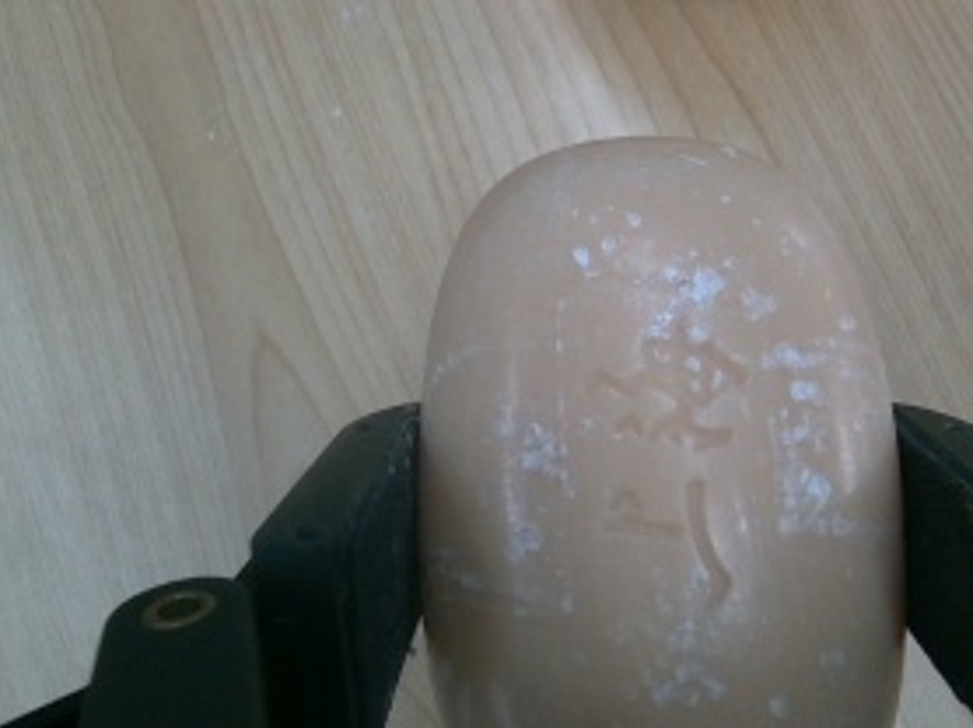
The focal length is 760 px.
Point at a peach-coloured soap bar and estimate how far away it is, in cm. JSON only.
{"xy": [663, 565], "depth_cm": 7.3}
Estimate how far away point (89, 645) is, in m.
0.156
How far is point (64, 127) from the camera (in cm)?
17.6
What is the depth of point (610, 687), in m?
0.072
